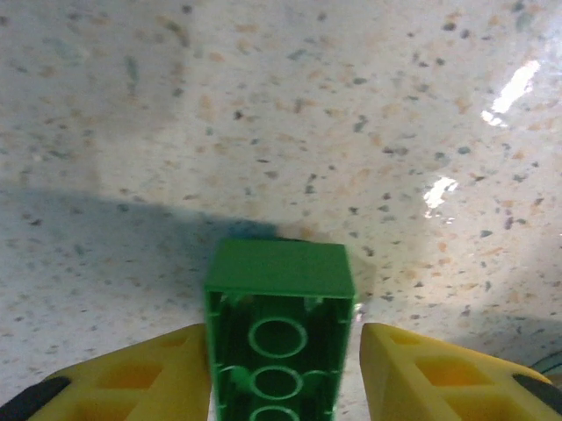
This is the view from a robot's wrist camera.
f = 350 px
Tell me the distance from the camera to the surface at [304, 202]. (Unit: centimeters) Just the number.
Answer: 8.5
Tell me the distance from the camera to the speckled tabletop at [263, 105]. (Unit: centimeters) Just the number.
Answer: 7.5
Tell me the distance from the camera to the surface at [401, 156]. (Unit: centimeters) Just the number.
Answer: 7.9
